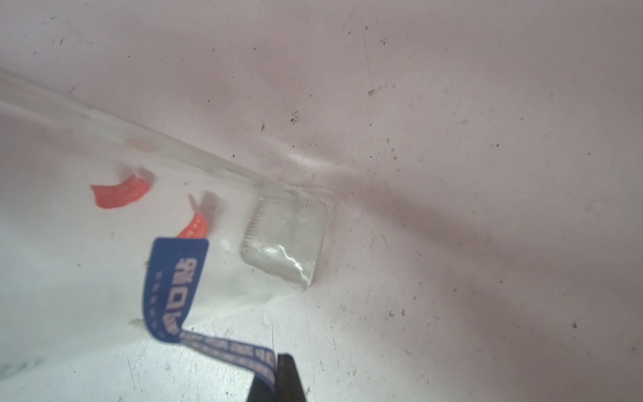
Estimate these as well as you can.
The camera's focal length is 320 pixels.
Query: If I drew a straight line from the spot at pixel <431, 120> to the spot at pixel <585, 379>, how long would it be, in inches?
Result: Approx. 5.6 in
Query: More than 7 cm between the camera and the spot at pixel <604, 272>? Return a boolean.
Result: True
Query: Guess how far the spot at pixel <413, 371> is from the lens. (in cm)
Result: Approx. 18.3 cm
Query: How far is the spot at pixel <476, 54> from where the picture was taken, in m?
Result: Approx. 0.212 m
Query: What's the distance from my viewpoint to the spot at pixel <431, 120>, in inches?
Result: Approx. 8.2 in
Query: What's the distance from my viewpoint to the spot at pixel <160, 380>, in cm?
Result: Approx. 20.3 cm
